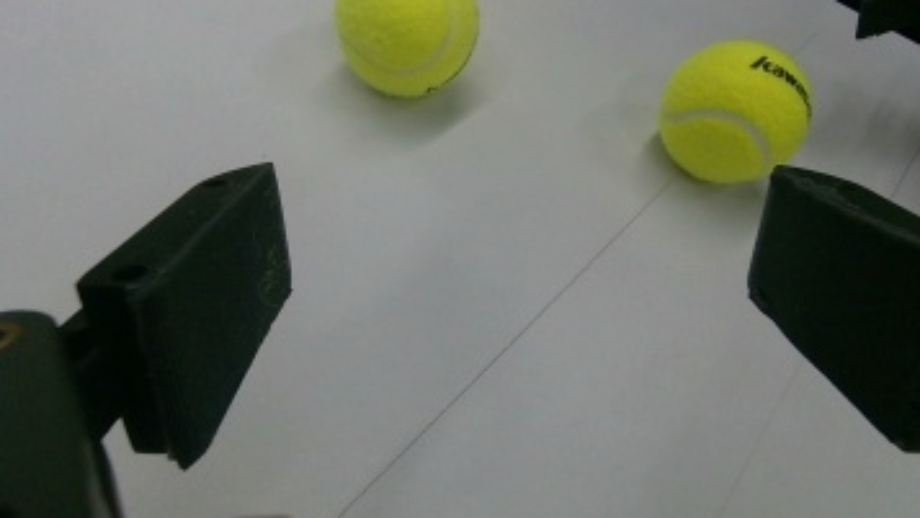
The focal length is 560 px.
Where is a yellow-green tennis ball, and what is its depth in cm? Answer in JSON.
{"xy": [735, 94], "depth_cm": 23.7}
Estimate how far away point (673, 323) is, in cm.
23.2
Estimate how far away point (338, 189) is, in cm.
23.7
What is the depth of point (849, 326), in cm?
8.0
